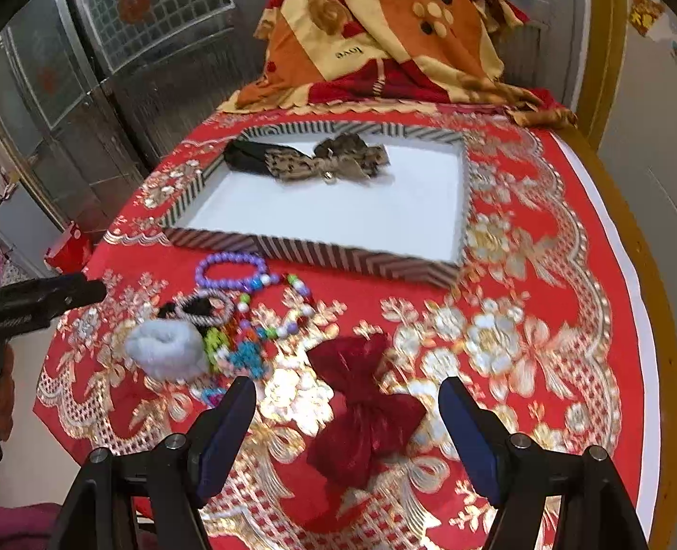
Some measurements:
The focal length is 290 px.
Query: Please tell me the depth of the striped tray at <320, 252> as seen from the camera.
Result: 24.9 cm
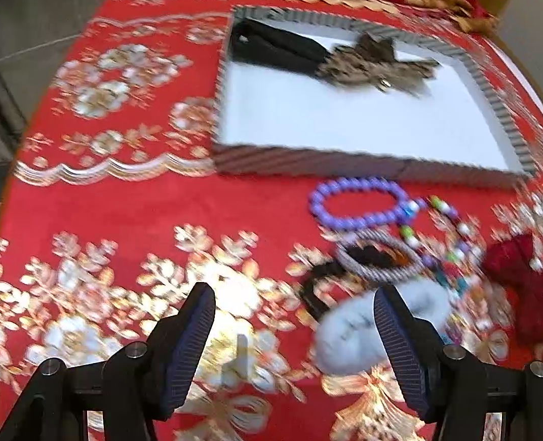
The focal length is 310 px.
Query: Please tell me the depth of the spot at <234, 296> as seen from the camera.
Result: 20.3 cm
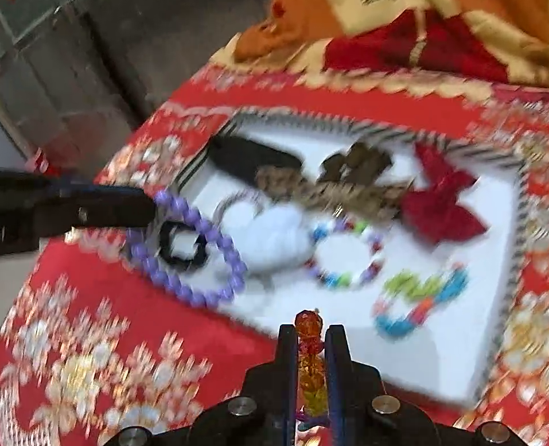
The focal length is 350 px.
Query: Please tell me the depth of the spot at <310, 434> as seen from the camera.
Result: 21.1 cm
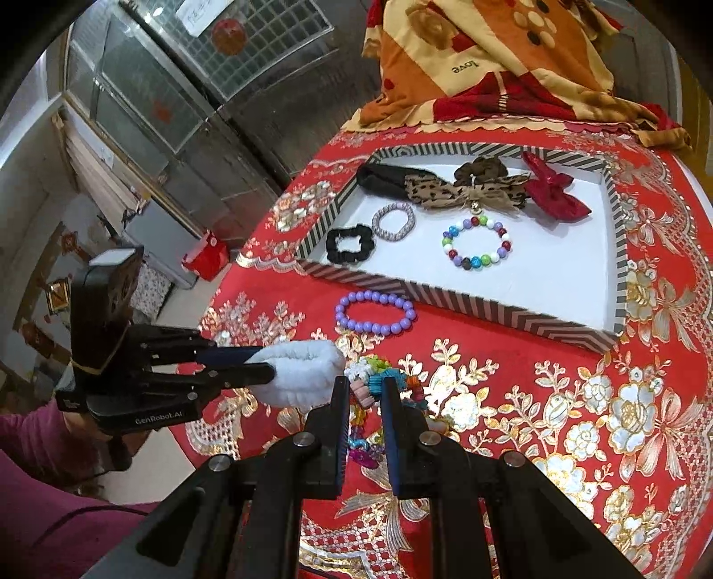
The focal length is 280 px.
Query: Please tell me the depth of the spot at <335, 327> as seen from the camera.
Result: 28.1 cm
